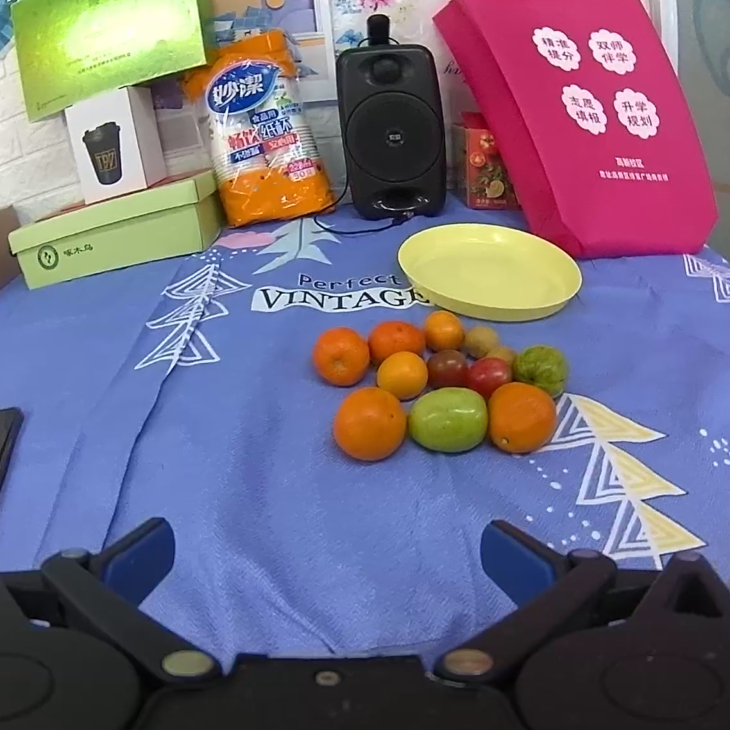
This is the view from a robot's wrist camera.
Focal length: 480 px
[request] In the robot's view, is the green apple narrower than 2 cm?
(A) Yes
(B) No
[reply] B
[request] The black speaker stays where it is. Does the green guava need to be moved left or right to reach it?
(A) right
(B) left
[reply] B
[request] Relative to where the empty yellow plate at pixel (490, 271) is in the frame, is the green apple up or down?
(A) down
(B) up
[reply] A
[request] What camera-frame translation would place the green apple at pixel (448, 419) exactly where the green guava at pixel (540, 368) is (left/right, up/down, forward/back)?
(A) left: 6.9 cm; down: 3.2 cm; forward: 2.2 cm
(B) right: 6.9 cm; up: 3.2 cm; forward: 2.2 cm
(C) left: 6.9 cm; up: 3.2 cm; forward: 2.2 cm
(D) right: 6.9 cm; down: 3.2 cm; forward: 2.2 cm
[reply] B
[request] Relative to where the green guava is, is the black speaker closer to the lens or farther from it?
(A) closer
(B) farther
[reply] B
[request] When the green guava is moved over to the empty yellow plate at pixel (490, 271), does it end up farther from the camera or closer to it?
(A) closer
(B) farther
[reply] B
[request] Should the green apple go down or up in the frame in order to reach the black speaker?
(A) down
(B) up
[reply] B
